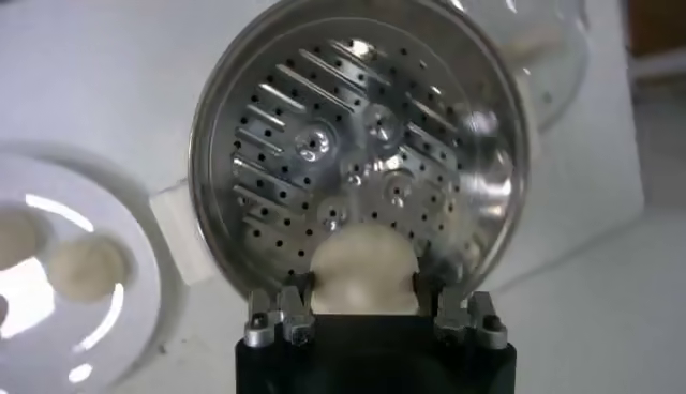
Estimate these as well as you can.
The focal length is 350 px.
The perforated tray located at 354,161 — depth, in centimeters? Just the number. 35.4
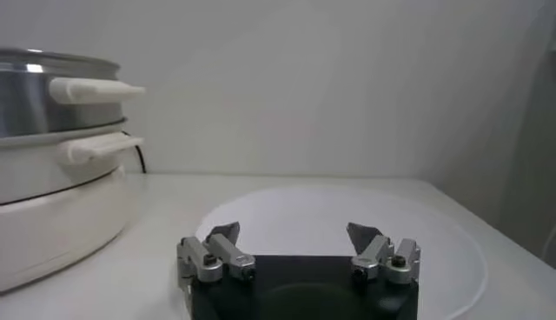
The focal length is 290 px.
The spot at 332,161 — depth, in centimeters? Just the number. 62.7
